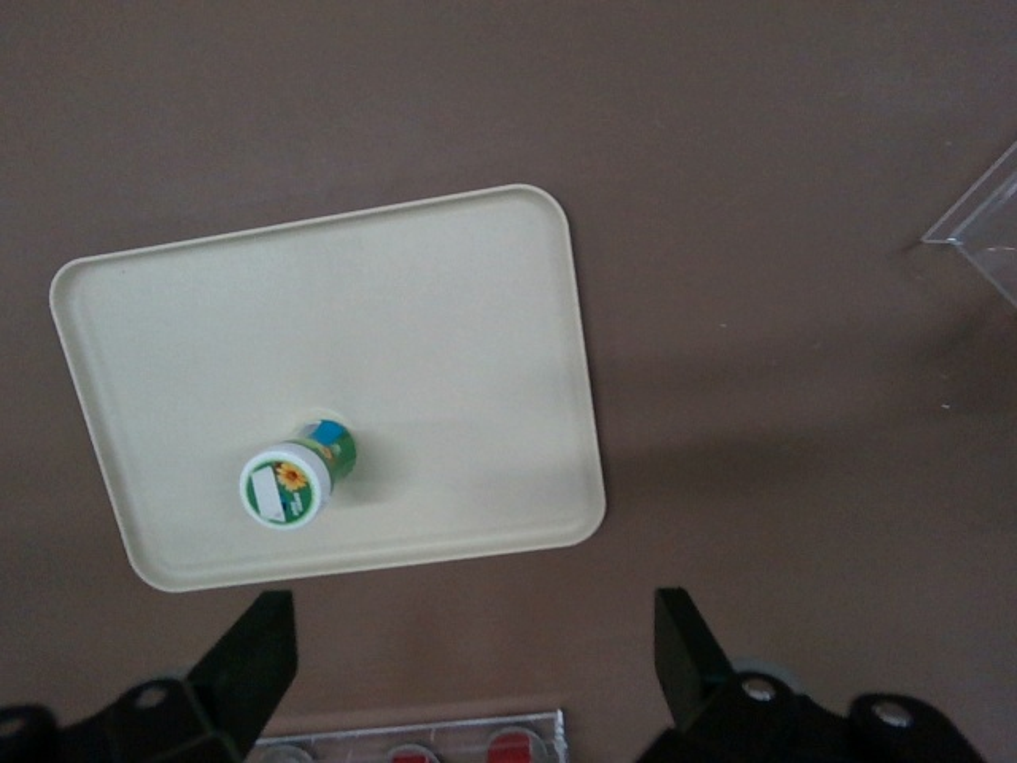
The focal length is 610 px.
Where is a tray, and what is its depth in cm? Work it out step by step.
Pixel: (413, 318)
Opposite edges: (93, 440), (587, 358)
Apparent size = √((587 − 93)² + (440 − 358)²) = 501 px
Real size ≈ 38.5 cm
Depth = focal length × real size / apparent size = 610 × 38.5 / 501 = 46.9 cm
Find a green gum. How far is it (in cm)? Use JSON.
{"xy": [294, 476], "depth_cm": 38.6}
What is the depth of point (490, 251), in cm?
43.2
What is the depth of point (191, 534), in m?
0.490
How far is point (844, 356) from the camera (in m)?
0.440
